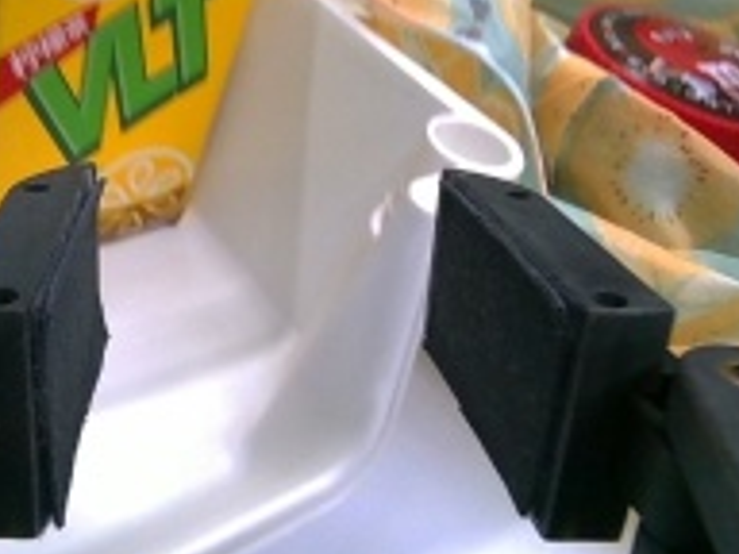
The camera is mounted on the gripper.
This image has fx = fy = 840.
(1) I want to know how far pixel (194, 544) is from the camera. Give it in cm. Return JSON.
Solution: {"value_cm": 14.3}
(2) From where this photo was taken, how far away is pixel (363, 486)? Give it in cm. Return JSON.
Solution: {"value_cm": 19.6}
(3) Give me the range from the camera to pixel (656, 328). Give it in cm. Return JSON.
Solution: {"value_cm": 8.3}
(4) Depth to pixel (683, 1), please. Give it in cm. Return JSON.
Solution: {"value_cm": 32.2}
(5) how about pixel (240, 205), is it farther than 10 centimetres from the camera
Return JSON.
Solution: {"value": true}
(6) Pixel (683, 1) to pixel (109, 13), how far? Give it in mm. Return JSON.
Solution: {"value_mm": 231}
